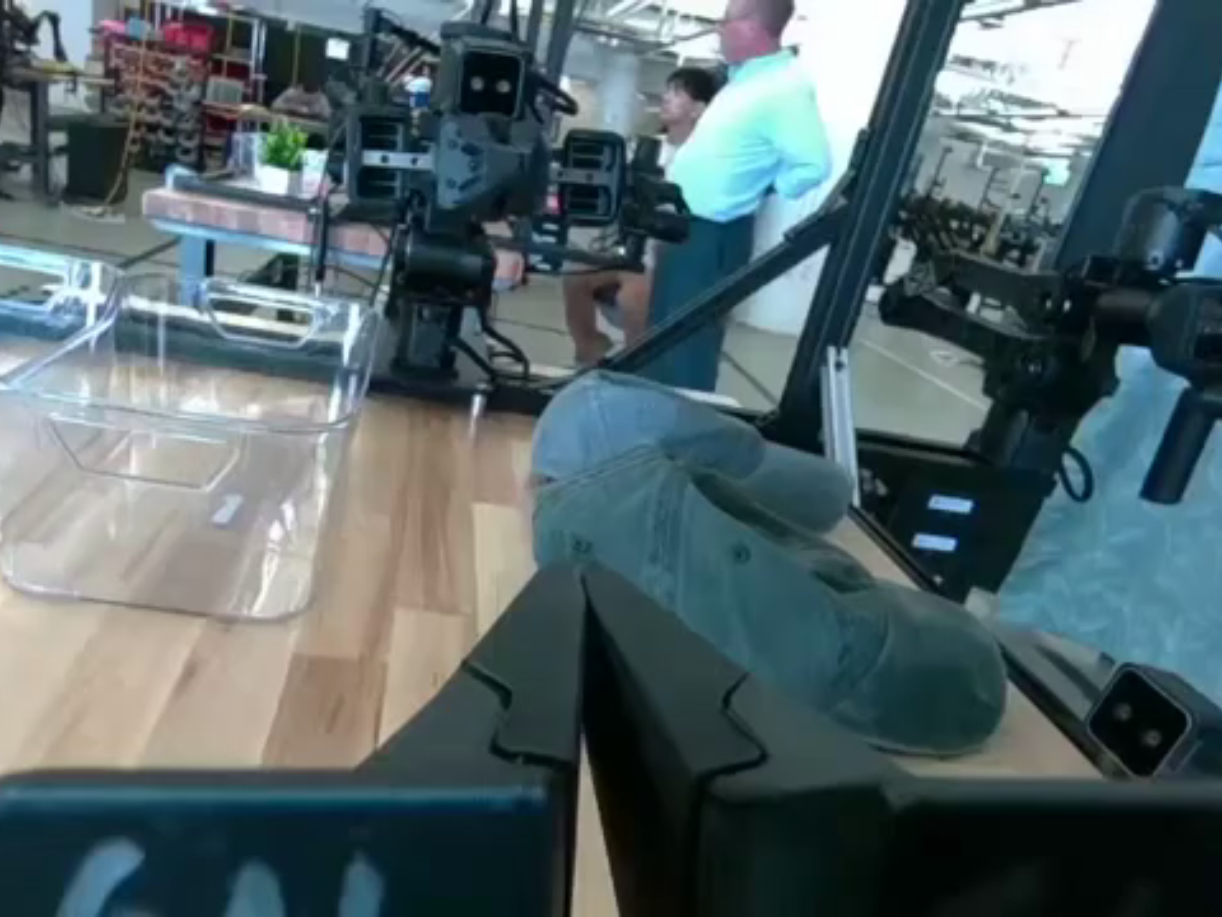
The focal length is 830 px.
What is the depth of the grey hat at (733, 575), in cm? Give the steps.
Real size ~ 26.4 cm
Endpoints: (561, 482), (998, 718)
Apparent size = sqrt((998 - 561)**2 + (718 - 482)**2) = 497 px
Distance from the camera = focal length * real size / apparent size = 830 * 26.4 / 497 = 44.1 cm
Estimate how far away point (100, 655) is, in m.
0.33
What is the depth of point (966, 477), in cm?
85.1
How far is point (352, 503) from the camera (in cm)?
48.3
